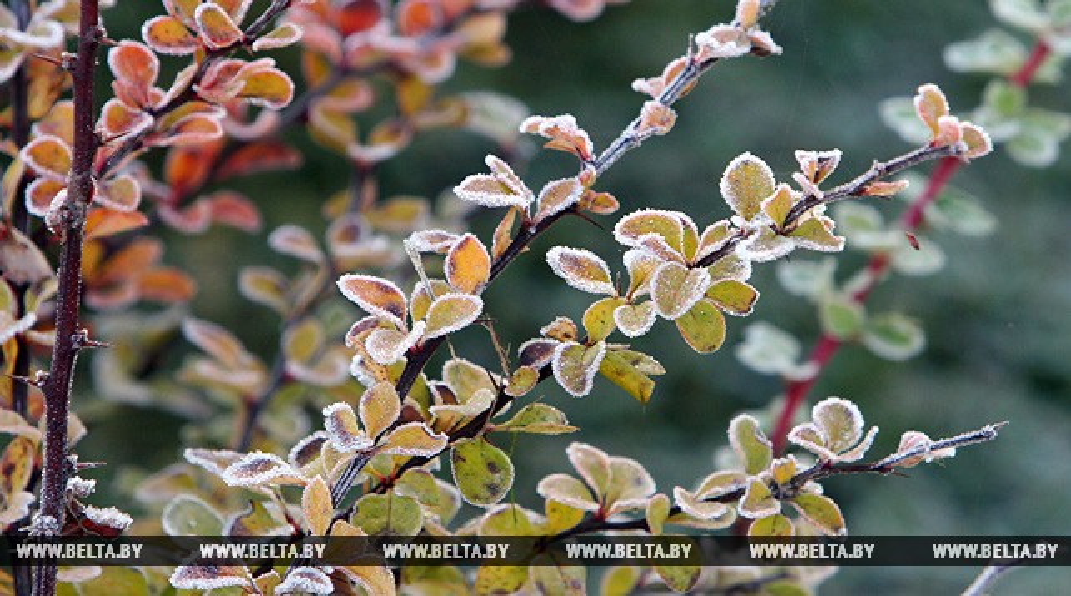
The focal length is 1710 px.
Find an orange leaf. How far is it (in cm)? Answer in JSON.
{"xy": [112, 222], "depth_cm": 41.4}
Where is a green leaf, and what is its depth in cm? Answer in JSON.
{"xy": [538, 422], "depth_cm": 36.4}
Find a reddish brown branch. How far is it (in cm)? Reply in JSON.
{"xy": [881, 263], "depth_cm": 54.7}
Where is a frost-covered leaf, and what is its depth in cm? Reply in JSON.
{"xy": [262, 471], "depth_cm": 35.0}
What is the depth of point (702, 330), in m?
0.360
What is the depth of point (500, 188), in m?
0.359
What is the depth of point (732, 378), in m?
0.734
